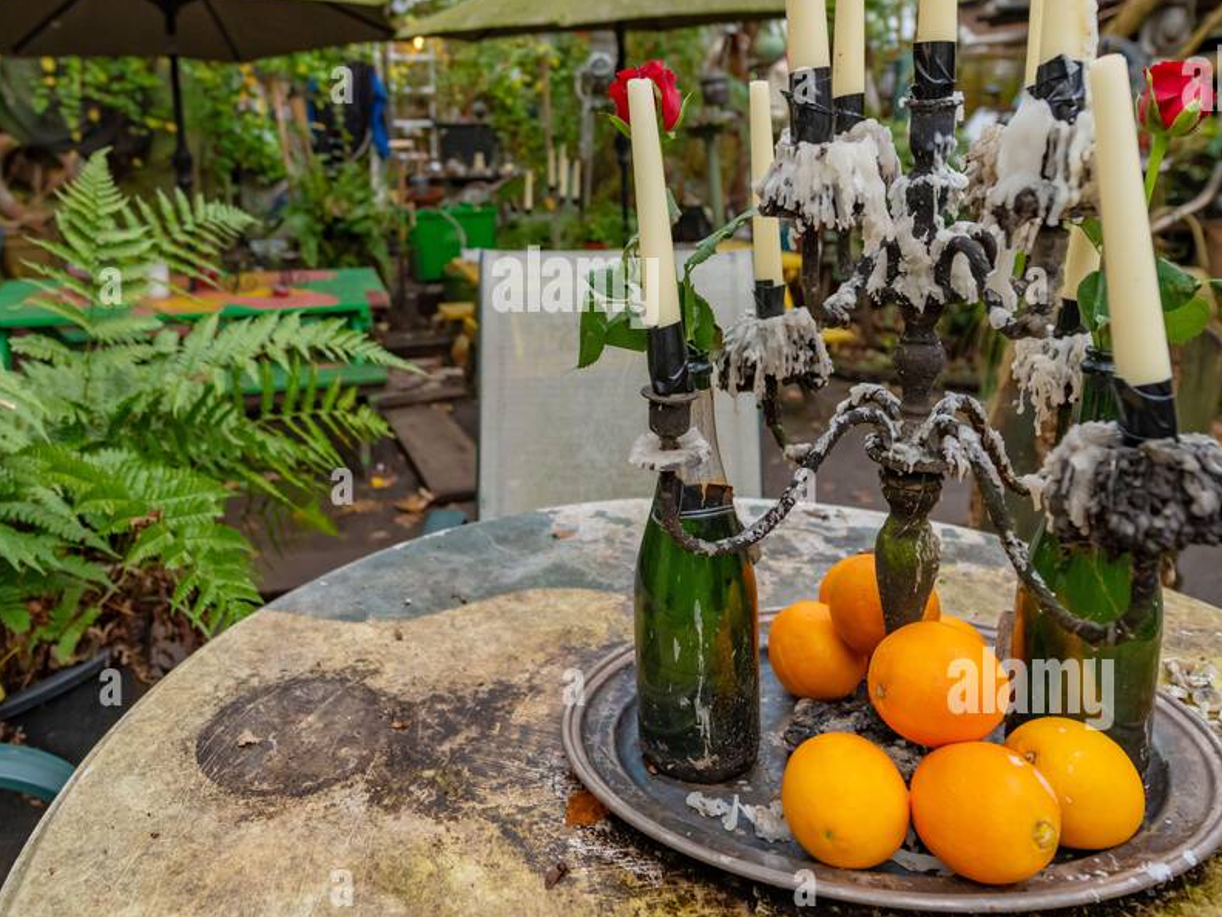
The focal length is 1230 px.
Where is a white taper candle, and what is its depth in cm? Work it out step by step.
Pixel: (1125, 230)
Endpoints: (1105, 57), (1142, 383)
Span in pixels = √((1142 - 1105)² + (383 - 57)²) = 328 px
Physical span ≈ 15.5 cm
Distance from the camera = focal length × physical span / span in pixels = 1230 × 15.5 / 328 = 58.1 cm
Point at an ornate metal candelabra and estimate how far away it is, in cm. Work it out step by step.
Pixel: (923, 278)
Endpoints: (796, 74), (1122, 641)
Span in pixels = √((1122 - 796)² + (641 - 74)²) = 654 px
Physical span ≈ 38.0 cm
Distance from the camera = focal length × physical span / span in pixels = 1230 × 38.0 / 654 = 71.5 cm
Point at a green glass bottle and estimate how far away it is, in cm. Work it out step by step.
Pixel: (1085, 598)
Endpoints: (1085, 357), (1142, 771)
Span in pixels = √((1142 - 1085)² + (771 - 357)²) = 418 px
Physical span ≈ 27.4 cm
Distance from the camera = focal length × physical span / span in pixels = 1230 × 27.4 / 418 = 80.6 cm
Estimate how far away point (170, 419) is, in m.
1.517
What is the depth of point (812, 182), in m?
0.702
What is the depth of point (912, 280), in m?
0.720
